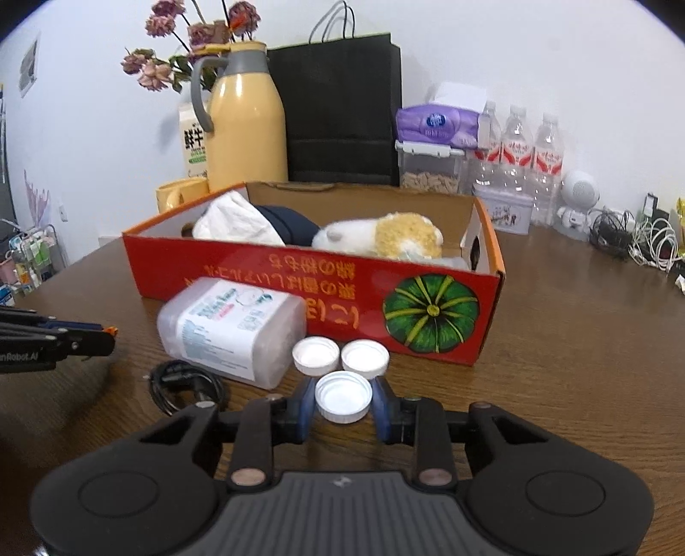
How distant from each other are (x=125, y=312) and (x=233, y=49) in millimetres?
423

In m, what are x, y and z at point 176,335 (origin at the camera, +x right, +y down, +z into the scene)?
(-0.104, 0.017, 0.179)

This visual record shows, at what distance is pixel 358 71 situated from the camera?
429 millimetres

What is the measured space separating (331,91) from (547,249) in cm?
44.8

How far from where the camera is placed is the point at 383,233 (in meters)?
0.271

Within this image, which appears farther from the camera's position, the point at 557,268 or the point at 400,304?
the point at 557,268

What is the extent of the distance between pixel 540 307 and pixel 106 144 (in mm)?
1328

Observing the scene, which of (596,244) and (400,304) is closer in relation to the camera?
(400,304)

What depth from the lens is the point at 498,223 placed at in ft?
1.534

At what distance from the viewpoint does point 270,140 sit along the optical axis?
1.459 feet

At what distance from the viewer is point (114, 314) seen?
0.262 metres

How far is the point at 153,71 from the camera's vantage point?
1.306 ft

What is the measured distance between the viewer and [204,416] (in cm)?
8.0

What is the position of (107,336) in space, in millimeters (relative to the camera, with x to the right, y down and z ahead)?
(-178, 21, 192)

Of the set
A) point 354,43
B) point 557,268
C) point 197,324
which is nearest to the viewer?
point 197,324

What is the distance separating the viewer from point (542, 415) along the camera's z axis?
0.537 feet

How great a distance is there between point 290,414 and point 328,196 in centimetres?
36.0

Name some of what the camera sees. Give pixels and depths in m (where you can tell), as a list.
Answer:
- white bottle cap [344,396]: 0.141 m
- black paper bag [342,110]: 0.479 m
- red cardboard box [326,281]: 0.202 m
- white plastic jar [231,329]: 0.172 m
- coiled black cable [183,384]
